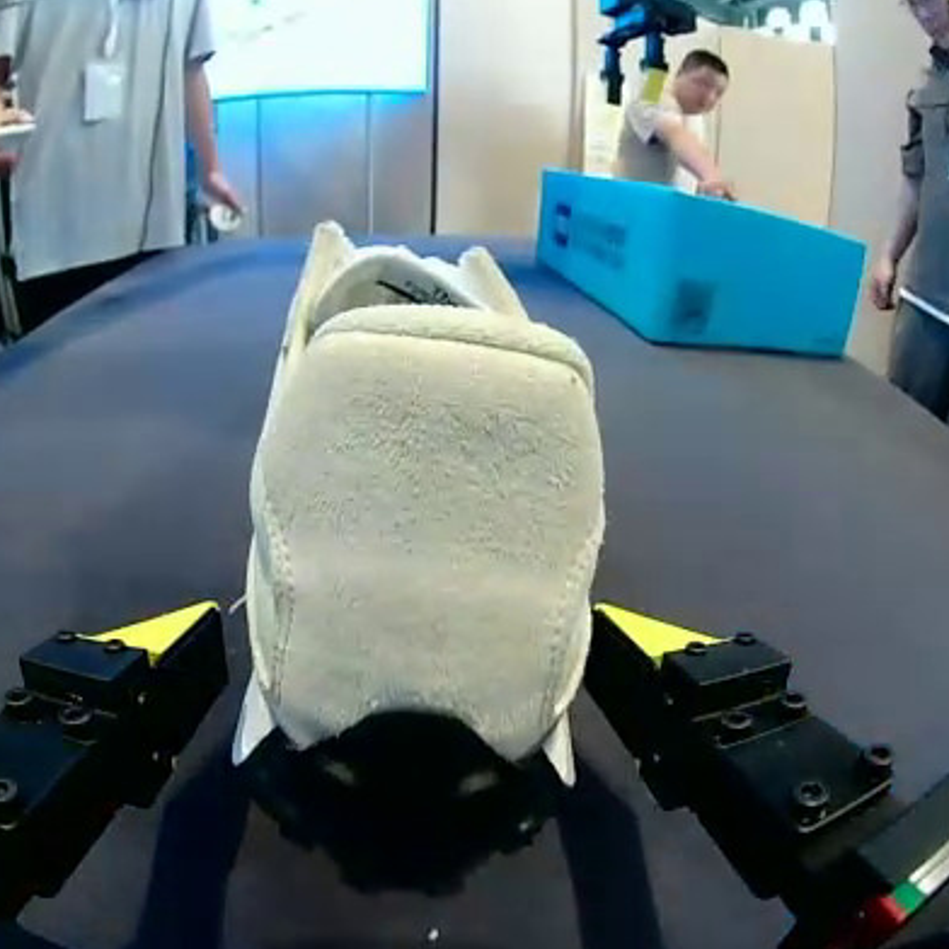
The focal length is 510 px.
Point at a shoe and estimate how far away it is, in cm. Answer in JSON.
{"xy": [429, 461], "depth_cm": 5.6}
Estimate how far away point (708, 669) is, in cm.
6.4
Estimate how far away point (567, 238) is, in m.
0.593
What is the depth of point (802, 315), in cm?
41.1
